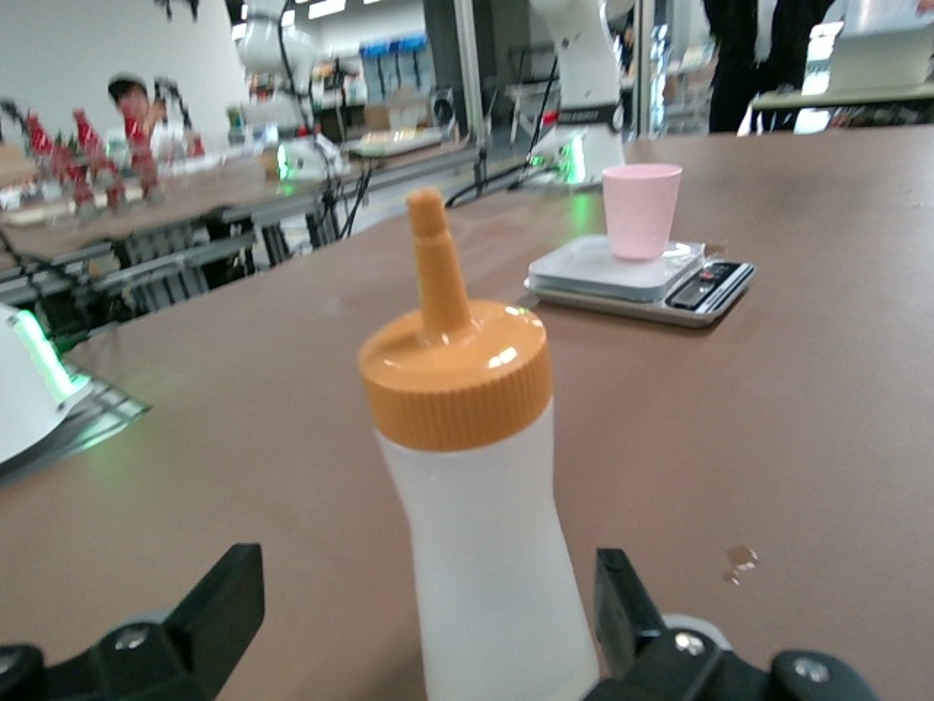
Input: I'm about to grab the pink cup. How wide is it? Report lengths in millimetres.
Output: Roughly 64 millimeters.
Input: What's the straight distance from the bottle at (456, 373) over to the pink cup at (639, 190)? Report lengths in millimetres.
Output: Roughly 451 millimeters.
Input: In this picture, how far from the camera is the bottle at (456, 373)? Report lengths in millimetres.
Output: Roughly 138 millimeters.
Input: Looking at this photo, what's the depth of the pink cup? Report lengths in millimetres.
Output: Roughly 529 millimeters.
